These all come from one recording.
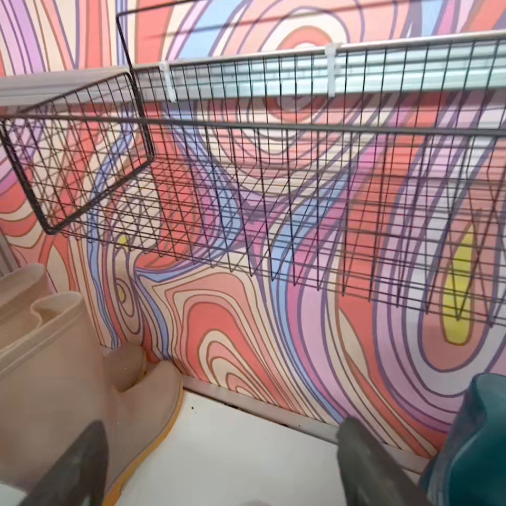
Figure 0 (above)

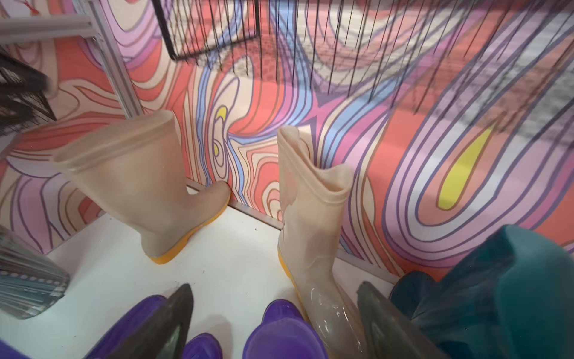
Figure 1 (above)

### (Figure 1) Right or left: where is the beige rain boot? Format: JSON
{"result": "left"}

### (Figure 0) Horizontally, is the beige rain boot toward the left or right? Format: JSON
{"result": "left"}

